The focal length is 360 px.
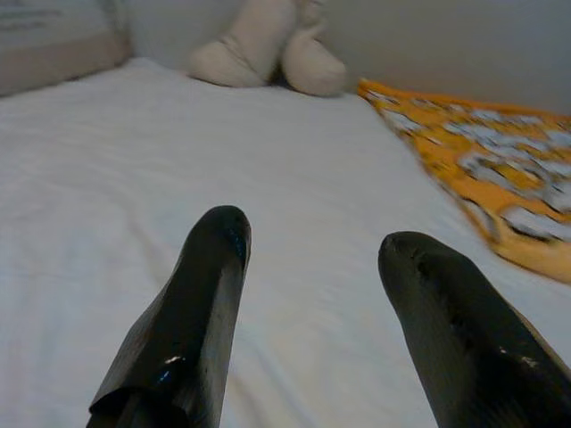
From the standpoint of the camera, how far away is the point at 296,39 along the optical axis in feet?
3.340

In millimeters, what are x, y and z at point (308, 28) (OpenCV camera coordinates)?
(64, -521, 1021)

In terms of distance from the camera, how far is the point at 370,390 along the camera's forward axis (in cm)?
24.5

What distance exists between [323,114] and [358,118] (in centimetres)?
9.2

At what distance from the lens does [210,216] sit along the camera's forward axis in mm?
97

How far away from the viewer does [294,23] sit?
1.003m

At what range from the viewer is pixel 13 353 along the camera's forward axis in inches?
8.78

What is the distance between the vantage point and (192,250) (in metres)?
0.079

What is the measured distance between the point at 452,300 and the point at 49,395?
23.5cm

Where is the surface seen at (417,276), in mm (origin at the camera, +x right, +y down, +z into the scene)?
(29, 15, 80)

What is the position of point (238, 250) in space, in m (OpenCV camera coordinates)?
(-0.011, 0.009, 0.087)

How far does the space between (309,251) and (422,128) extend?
0.619 m

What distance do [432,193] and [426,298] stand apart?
52.6 centimetres

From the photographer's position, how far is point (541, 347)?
0.062 m

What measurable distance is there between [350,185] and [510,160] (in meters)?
0.420

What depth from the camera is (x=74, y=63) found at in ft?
2.768

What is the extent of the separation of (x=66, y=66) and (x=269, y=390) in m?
0.892

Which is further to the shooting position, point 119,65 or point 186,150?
point 119,65

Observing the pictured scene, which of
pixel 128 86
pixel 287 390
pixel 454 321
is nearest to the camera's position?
pixel 454 321

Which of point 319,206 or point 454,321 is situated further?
point 319,206

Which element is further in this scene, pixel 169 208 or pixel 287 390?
pixel 169 208

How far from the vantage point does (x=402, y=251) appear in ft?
0.296

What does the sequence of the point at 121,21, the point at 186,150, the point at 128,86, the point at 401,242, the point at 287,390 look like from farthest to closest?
the point at 121,21
the point at 128,86
the point at 186,150
the point at 287,390
the point at 401,242
